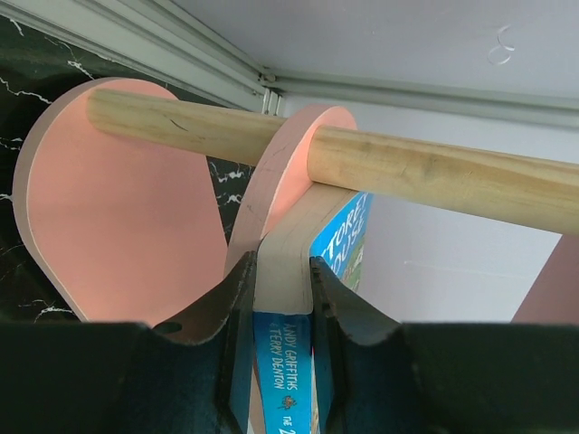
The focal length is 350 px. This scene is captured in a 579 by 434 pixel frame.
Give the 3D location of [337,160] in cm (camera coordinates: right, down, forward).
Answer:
(2.3, -2.9, 17.2)

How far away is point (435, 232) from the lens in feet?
1.712

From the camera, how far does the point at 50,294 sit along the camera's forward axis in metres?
0.279

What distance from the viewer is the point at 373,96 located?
52.6 centimetres

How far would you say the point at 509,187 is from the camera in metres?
0.133

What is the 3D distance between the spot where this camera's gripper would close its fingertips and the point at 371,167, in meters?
0.062

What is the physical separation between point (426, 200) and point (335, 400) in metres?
0.107

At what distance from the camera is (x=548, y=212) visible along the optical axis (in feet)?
0.422

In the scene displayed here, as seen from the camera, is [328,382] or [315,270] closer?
[328,382]

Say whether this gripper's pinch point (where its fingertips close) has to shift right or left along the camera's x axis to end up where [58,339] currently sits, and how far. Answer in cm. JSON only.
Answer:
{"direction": "left", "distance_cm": 2.0}

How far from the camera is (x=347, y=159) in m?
0.170

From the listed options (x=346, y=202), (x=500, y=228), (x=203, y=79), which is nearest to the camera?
(x=346, y=202)

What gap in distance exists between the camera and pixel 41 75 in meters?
0.236

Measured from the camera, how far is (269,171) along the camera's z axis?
0.531 feet

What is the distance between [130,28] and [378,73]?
315 mm

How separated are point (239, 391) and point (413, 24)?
0.329 meters

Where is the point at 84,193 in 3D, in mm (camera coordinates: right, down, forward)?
(-154, -20, 261)

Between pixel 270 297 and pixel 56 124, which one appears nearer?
pixel 270 297

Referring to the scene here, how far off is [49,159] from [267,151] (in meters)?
0.160

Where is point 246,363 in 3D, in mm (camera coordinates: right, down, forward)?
(-13, 42, 103)

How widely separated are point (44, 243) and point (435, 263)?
0.481 meters

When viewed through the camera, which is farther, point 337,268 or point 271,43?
point 271,43

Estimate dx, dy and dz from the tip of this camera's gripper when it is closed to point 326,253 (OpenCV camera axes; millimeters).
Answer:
(18, -4, 13)

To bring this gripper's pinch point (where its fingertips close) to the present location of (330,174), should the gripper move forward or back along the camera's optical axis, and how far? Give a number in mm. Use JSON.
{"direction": "forward", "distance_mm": 28}

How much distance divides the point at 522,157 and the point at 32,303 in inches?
12.98

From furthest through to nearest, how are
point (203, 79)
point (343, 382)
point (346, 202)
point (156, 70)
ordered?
point (203, 79) → point (156, 70) → point (346, 202) → point (343, 382)

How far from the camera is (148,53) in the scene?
32.0cm
